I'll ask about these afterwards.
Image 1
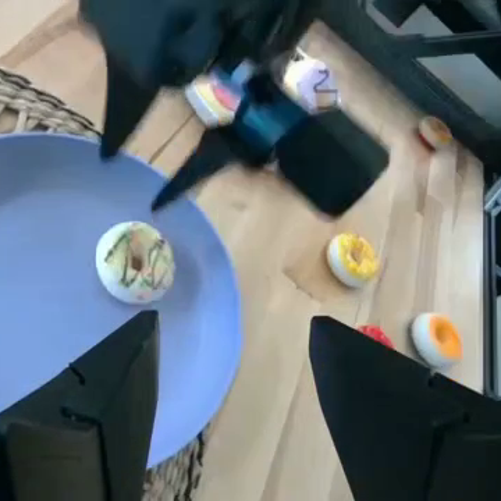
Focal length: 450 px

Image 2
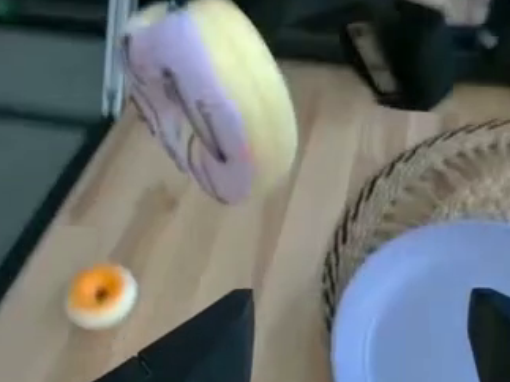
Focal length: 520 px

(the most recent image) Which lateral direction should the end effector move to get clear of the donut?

Right

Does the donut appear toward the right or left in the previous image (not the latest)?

Left

